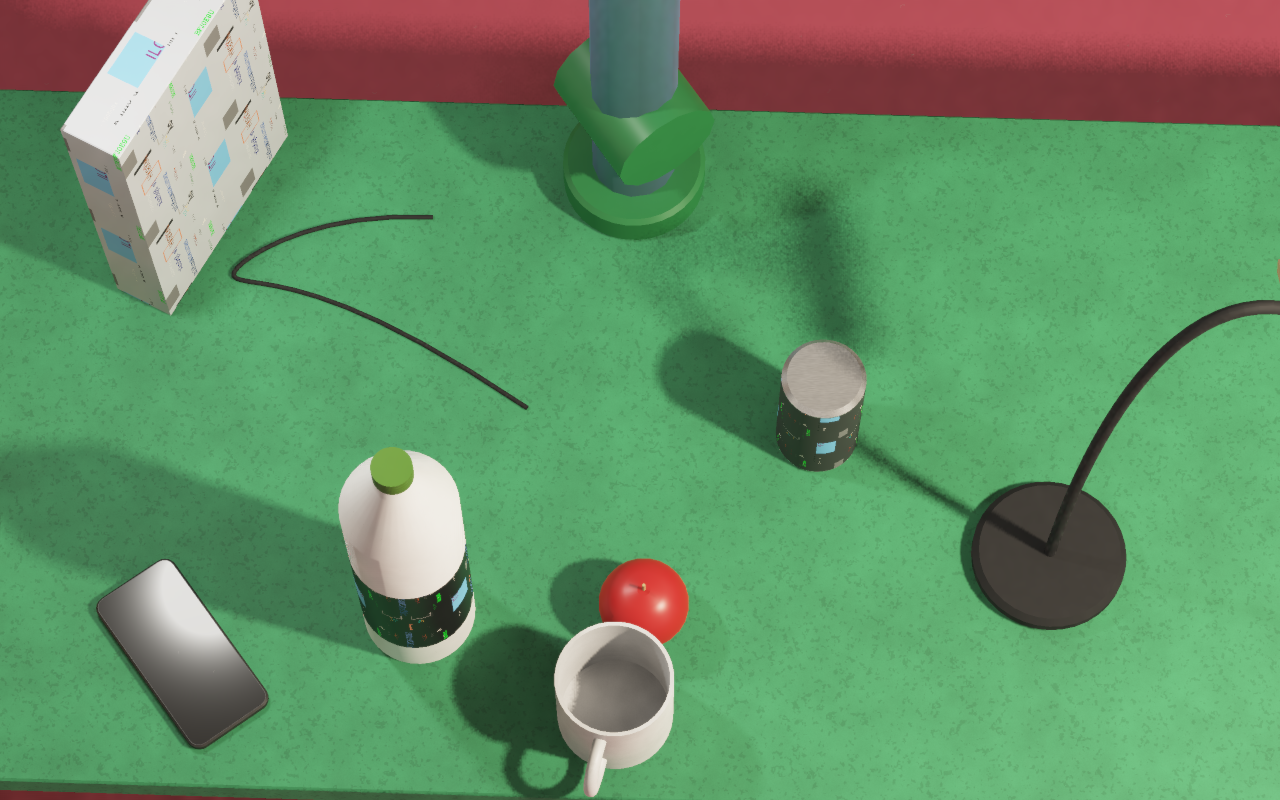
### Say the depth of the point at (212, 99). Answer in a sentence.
The point at (212, 99) appears at a camera distance of 8.2 feet.

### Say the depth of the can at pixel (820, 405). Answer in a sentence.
The can at pixel (820, 405) appears at a camera distance of 8.2 feet.

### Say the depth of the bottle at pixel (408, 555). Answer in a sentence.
The bottle at pixel (408, 555) appears at a camera distance of 7.6 feet.

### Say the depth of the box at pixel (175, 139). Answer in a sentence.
The box at pixel (175, 139) appears at a camera distance of 8.1 feet.

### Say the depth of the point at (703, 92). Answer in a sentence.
The point at (703, 92) appears at a camera distance of 11.5 feet.

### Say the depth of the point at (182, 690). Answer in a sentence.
The point at (182, 690) appears at a camera distance of 8.3 feet.

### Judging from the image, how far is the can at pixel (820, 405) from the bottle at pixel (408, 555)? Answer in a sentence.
Measured point to point, the can at pixel (820, 405) and the bottle at pixel (408, 555) are 1.2 feet apart.

